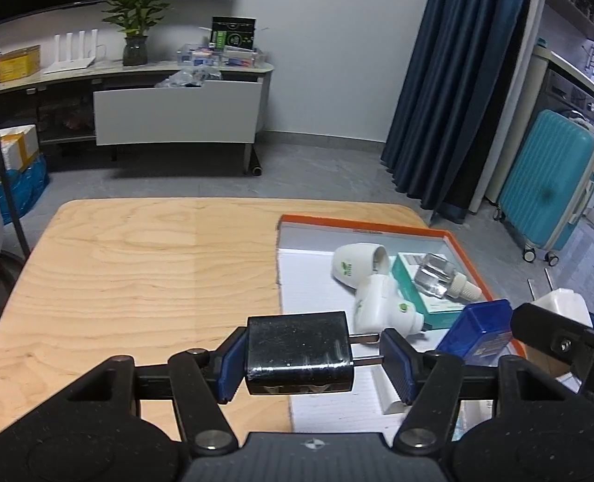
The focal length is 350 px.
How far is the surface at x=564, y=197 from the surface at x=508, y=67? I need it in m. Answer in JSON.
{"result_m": 0.554}

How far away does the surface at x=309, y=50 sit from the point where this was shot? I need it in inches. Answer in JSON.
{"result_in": 58.3}

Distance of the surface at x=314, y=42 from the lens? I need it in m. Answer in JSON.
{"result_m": 1.461}

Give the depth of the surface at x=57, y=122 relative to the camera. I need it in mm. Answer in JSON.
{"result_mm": 1137}

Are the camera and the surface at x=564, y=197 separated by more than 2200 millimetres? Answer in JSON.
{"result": false}

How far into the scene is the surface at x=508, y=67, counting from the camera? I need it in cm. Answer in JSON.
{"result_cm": 101.8}

